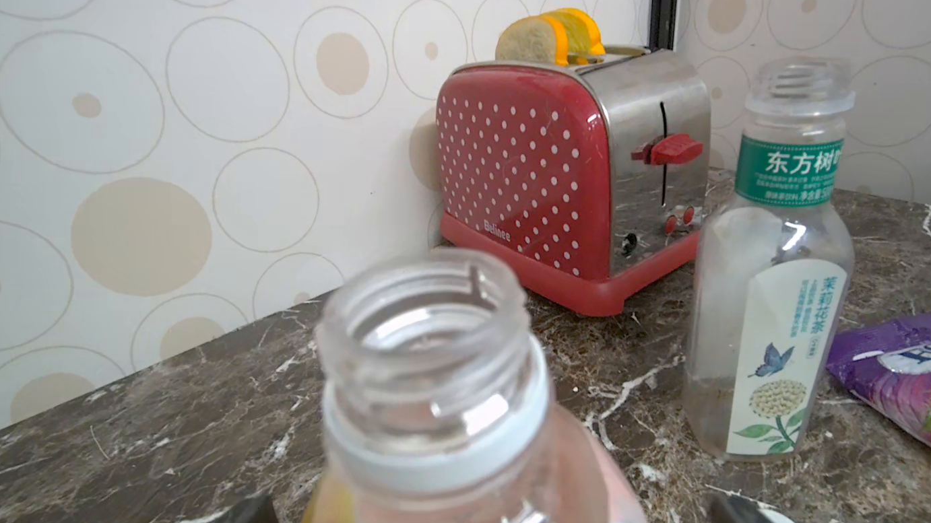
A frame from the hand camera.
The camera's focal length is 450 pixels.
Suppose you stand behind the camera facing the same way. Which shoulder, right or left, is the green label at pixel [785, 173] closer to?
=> right
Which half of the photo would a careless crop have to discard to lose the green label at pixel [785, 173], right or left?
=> right
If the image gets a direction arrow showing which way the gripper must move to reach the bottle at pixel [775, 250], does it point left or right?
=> right
